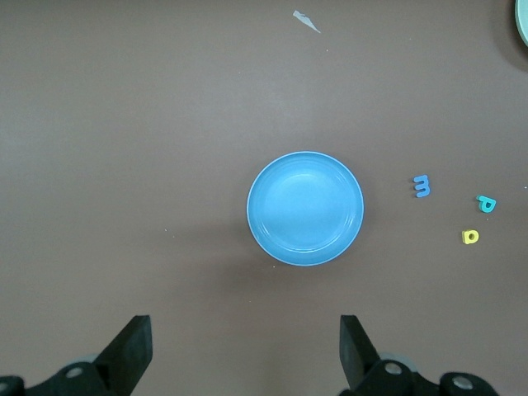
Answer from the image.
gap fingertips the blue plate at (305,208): 406 mm
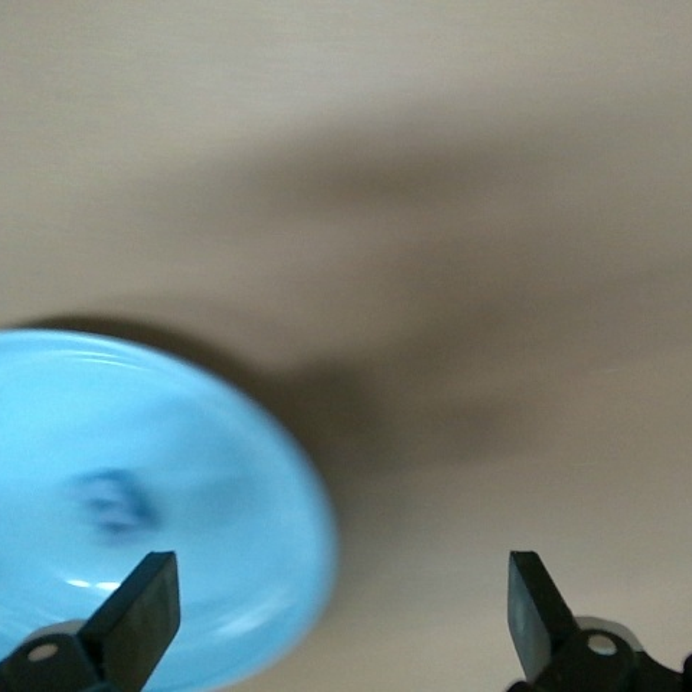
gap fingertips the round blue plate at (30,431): 154 mm
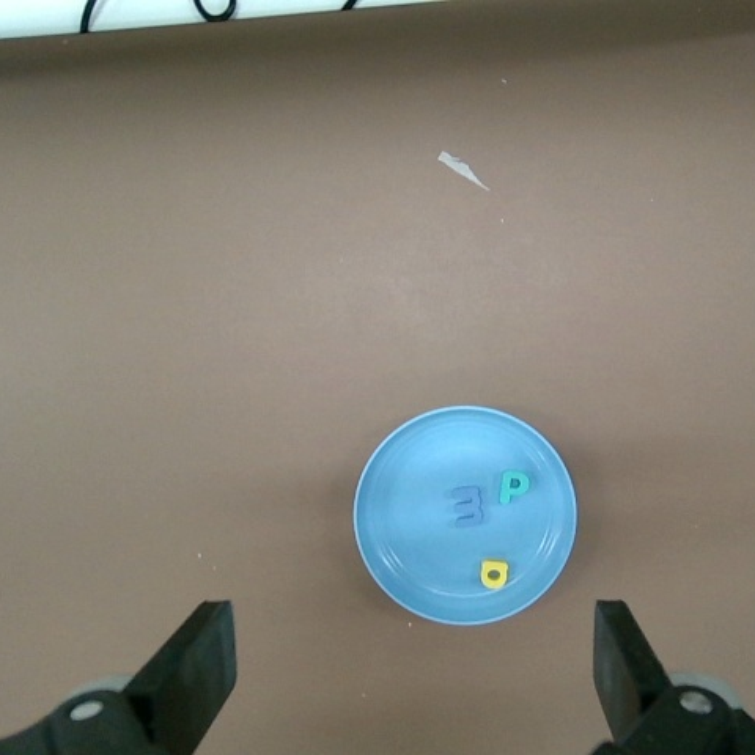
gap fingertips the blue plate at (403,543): 402 mm
